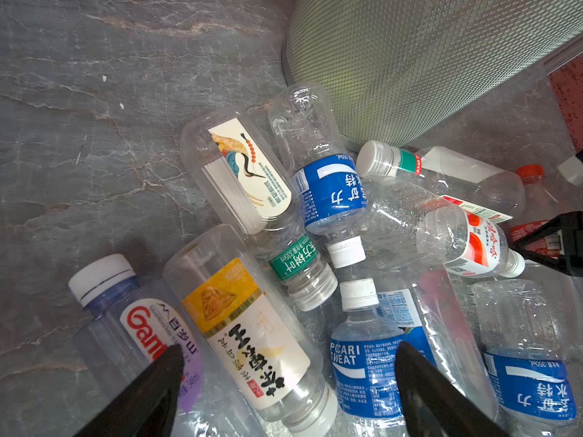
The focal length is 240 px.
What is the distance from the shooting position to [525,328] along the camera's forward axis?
0.259 metres

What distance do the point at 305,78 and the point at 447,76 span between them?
135mm

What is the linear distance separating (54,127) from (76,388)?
0.183 m

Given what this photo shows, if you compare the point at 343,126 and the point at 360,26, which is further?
the point at 343,126

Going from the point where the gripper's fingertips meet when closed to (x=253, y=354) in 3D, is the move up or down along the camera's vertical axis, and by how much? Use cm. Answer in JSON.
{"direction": "down", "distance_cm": 3.0}

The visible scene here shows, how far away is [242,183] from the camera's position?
178mm

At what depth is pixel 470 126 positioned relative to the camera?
1.403 feet

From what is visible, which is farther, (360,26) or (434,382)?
(360,26)

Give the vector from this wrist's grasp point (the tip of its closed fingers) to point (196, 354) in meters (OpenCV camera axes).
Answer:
(-0.056, 0.027, 0.055)

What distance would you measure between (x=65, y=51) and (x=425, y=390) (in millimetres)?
335

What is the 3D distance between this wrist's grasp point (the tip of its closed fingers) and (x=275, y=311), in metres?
0.074

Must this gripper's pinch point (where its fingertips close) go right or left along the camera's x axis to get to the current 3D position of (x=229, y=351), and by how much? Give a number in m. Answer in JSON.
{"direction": "left", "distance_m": 0.038}

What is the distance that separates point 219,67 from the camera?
26.9cm

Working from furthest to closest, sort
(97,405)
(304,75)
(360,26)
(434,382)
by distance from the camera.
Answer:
(304,75) > (360,26) > (97,405) > (434,382)

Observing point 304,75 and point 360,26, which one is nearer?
point 360,26

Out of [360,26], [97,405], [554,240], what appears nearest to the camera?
[97,405]

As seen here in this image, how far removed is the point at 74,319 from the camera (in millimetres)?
170

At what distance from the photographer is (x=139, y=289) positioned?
148 mm

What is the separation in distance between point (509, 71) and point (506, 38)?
4.6cm

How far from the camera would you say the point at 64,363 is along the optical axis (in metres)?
0.162

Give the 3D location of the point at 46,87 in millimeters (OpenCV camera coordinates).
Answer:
(-204, -102, 201)

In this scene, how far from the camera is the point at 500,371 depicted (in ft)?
0.863

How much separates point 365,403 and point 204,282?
0.457 feet

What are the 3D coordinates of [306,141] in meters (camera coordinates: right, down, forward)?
(0.013, -0.063, 0.218)

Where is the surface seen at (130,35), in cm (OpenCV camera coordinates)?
(-16.0, -17.0, 24.1)

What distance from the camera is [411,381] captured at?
83 millimetres

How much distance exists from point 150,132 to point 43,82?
0.086 meters
